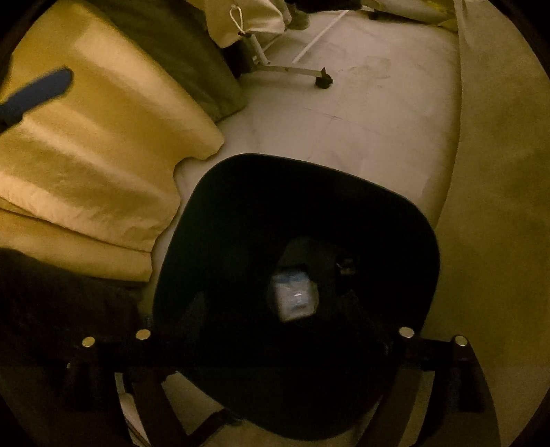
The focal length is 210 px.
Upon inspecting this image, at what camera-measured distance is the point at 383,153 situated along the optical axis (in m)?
0.412

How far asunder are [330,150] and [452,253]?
35.2cm

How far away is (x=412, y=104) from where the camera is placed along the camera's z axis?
0.410 metres

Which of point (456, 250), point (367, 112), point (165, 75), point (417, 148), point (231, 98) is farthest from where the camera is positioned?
point (231, 98)

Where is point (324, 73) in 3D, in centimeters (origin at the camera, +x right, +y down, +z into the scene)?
(13.3, -41.2, 46.4)

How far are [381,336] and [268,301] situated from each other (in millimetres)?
325

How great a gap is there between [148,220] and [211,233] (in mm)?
366

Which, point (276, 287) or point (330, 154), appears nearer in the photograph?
point (276, 287)

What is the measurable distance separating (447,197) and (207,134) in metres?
0.542

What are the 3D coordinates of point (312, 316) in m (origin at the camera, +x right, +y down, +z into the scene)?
(0.068, 0.167, 0.352)

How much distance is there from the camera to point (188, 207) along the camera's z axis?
0.183 metres

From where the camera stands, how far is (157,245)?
549mm

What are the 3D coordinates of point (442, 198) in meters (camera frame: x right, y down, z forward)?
(0.350, -0.056, 0.339)

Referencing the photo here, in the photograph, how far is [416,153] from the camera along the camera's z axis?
38.4cm

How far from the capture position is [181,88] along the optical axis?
37.1 cm

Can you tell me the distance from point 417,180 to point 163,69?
59.1cm

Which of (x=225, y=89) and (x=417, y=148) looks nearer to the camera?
(x=417, y=148)

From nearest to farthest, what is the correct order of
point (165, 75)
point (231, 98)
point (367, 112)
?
point (165, 75) < point (367, 112) < point (231, 98)

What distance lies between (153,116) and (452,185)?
589mm

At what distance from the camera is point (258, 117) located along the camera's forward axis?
54.8 cm

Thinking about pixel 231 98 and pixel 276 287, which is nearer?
pixel 276 287

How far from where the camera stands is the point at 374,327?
73 millimetres

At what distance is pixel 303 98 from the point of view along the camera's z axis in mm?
516
